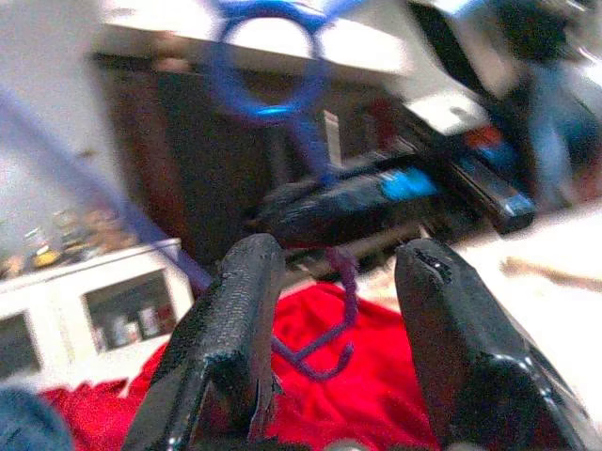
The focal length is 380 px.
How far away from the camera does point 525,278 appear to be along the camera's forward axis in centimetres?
55.1

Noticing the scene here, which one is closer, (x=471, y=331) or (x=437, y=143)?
(x=471, y=331)

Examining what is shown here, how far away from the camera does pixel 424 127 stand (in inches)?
5.75

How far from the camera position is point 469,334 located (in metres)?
0.06

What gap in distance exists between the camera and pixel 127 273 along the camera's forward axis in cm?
105.5

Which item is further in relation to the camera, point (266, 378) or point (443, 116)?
point (443, 116)

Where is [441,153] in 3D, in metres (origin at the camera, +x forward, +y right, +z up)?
(0.142, 0.051, 0.027)

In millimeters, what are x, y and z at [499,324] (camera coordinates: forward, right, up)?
(63, 32, -16)

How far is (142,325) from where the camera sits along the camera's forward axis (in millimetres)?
1124

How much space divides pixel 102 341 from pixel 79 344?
0.09 meters

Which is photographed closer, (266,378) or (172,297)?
(266,378)

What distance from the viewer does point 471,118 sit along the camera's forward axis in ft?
0.46

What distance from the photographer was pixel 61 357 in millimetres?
938

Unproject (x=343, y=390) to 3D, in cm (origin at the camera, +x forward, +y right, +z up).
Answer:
(28.4, 2.9, -12.3)

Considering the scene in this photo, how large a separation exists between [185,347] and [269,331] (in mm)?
19

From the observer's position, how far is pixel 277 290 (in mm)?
89

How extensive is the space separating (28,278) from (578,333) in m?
1.08

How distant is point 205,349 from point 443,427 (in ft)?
0.15

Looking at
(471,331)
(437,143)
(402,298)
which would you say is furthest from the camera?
(437,143)

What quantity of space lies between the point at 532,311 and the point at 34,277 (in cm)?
104.2

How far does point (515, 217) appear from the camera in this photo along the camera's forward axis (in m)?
0.12

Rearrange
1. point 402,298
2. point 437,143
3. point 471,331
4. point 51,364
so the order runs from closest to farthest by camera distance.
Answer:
point 471,331 → point 402,298 → point 437,143 → point 51,364
